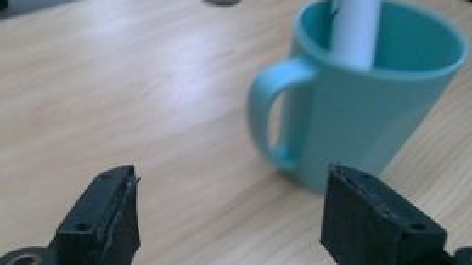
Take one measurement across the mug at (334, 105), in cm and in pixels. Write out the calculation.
Actual span ≈ 12.7 cm
Edges: (289, 171), (406, 2)
Span in pixels = √((406 − 289)² + (171 − 2)²) = 206 px
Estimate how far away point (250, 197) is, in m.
0.245
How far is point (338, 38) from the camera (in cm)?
21.4
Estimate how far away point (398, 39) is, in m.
0.237
